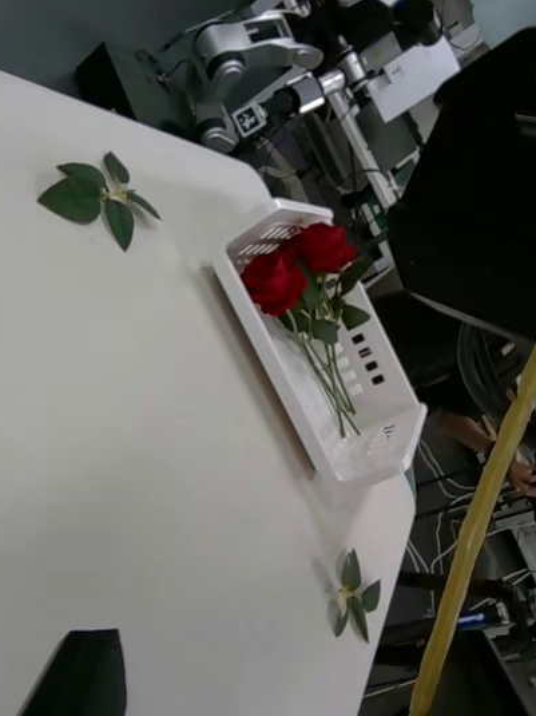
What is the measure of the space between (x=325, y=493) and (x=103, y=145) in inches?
19.45

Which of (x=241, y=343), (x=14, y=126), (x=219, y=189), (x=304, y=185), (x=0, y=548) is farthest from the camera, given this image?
(x=304, y=185)

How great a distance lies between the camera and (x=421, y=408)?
830mm

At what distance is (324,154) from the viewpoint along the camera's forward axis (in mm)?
3350

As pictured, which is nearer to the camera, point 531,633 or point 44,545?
point 44,545

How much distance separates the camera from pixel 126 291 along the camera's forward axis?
513mm

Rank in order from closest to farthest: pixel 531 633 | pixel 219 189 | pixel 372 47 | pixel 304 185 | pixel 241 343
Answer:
pixel 241 343 → pixel 219 189 → pixel 531 633 → pixel 372 47 → pixel 304 185

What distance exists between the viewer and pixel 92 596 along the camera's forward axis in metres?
0.338

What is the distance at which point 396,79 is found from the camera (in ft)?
8.951

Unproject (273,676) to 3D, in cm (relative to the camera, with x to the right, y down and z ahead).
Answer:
(0.5, 28.3, 44.9)

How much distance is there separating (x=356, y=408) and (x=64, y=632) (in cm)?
62.4

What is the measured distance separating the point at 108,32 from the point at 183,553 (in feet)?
9.205

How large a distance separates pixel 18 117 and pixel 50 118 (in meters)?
0.046

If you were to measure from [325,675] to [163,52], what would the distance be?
10.768 ft

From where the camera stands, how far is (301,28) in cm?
200.6

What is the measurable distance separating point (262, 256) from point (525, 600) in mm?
979

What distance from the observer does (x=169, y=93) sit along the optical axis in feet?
7.605

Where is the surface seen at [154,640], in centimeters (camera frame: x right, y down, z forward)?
(-8.1, 20.1, 36.2)

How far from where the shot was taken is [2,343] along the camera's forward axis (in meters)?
0.366

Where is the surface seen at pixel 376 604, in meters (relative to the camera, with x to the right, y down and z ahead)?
(0.141, 0.320, 0.661)

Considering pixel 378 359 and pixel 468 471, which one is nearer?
pixel 378 359

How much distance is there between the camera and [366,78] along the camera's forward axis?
1.971m
